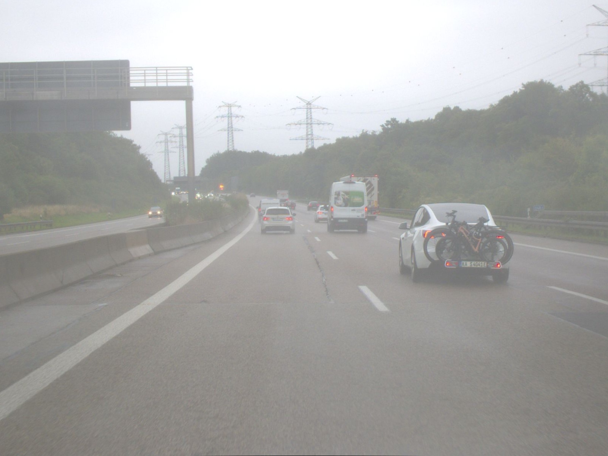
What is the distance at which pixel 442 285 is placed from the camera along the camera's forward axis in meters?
23.5

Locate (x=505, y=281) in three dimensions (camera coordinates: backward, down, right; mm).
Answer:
(-23228, 939, 3595)

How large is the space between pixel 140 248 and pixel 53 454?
29401 mm

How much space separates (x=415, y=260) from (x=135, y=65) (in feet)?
145

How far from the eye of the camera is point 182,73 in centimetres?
6427

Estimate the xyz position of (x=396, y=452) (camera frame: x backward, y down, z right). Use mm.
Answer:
(-8162, 1398, 577)

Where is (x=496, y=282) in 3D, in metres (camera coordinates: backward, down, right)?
(-23.32, 0.96, 3.45)

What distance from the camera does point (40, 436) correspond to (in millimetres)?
8656

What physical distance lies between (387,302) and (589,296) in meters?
3.69

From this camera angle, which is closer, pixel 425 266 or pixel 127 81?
pixel 425 266

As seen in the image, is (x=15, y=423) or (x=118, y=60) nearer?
(x=15, y=423)

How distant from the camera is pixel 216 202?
60.2m

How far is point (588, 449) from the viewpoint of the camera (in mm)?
8351

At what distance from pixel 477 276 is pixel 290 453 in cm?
1570

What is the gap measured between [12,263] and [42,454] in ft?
41.3

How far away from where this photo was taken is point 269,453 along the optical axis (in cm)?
814

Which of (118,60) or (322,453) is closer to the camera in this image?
(322,453)

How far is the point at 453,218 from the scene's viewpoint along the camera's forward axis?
24062 mm

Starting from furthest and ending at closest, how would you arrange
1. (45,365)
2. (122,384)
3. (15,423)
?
(45,365) → (122,384) → (15,423)

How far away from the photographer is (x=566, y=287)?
2434cm

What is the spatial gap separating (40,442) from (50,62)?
5870cm

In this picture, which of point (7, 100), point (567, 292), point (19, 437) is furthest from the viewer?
point (7, 100)

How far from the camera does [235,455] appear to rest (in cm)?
799
